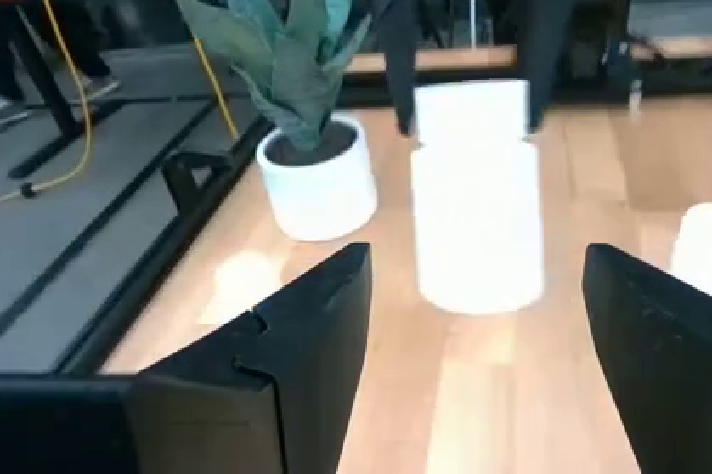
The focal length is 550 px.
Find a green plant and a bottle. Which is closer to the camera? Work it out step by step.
Green plant: pixel (293, 55), depth: about 37.9 cm
Bottle: pixel (473, 158), depth: about 16.3 cm
Compare the depths: 16.3 < 37.9
Closer to the camera: bottle
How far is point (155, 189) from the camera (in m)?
2.100
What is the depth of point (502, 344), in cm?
35.5
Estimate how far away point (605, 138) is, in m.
0.547
